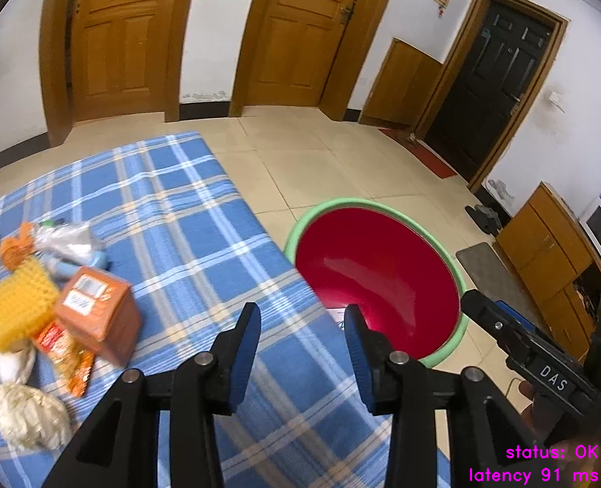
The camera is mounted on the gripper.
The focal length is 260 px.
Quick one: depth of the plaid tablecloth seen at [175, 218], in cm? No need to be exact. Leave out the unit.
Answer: 23
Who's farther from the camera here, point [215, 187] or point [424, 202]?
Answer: point [424, 202]
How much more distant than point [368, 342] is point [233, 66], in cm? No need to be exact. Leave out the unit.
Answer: 122
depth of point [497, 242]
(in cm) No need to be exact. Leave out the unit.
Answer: 145
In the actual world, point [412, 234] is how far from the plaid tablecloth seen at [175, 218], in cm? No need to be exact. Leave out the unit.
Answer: 32
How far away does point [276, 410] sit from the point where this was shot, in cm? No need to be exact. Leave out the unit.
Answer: 15
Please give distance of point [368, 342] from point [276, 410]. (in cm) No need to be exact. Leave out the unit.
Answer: 11
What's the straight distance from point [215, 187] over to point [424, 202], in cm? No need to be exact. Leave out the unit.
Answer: 152
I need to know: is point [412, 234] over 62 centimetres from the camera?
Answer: nope
